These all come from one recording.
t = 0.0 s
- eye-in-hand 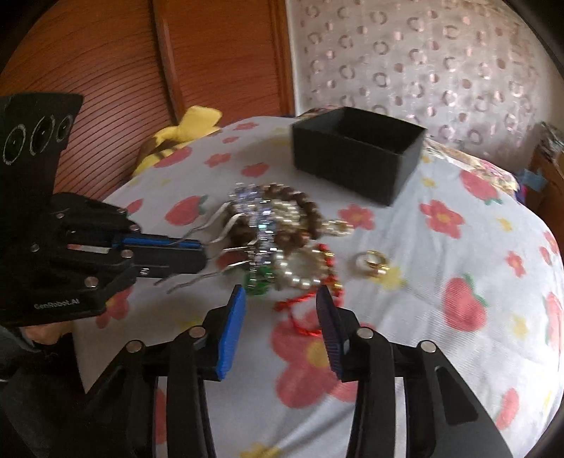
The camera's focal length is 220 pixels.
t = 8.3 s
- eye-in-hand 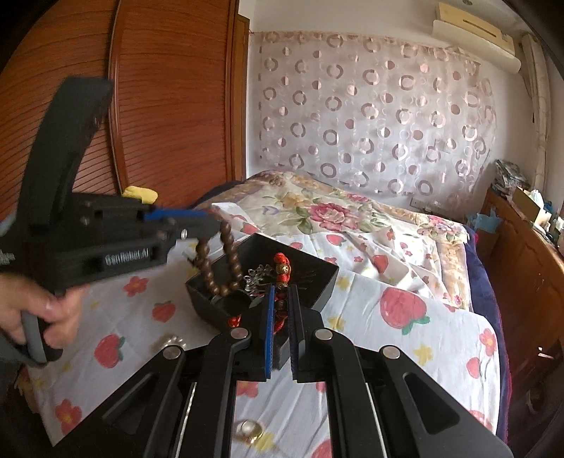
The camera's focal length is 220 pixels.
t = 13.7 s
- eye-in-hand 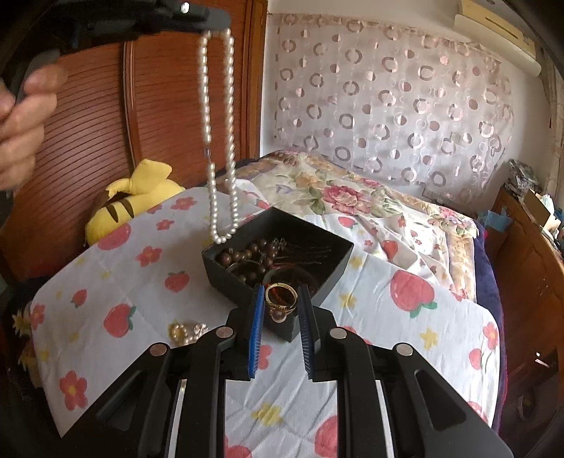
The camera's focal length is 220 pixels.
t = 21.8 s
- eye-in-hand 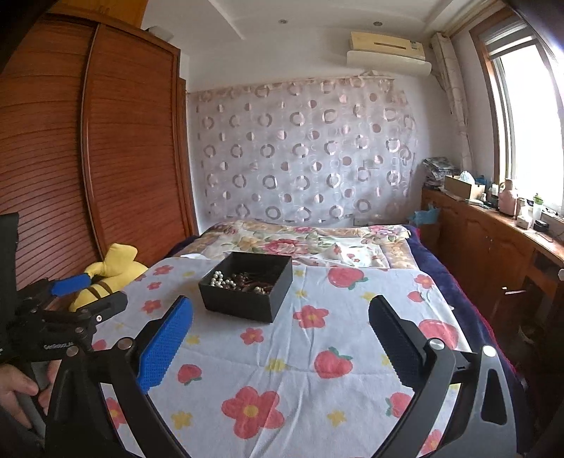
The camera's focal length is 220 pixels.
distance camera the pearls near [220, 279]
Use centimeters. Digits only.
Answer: 39.0
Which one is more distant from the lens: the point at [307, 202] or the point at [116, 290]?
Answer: point at [307, 202]
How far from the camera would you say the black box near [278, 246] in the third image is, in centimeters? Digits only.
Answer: 30.6
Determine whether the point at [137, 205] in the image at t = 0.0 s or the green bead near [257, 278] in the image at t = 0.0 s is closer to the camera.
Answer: green bead near [257, 278] in the image at t = 0.0 s
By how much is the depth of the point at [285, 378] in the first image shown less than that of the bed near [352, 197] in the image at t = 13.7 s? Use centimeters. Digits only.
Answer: 93.7
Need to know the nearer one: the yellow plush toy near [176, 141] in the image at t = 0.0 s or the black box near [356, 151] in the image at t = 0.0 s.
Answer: black box
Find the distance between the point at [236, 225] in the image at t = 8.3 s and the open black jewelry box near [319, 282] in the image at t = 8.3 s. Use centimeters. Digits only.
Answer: 55.6
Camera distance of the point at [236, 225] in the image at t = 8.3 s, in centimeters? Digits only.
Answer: 76.4
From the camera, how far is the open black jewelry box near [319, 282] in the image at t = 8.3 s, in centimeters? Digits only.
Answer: 25.6
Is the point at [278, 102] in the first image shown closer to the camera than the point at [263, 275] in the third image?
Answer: nope
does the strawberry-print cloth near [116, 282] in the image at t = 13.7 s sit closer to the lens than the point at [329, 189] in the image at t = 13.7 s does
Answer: yep
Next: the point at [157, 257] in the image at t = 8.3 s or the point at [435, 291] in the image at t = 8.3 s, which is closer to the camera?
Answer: point at [157, 257] in the image at t = 8.3 s
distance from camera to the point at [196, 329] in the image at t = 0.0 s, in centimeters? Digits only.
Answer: 7.5
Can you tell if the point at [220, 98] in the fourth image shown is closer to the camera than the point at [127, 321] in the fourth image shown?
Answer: nope
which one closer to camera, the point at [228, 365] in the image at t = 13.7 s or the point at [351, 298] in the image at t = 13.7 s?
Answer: point at [228, 365] in the image at t = 13.7 s
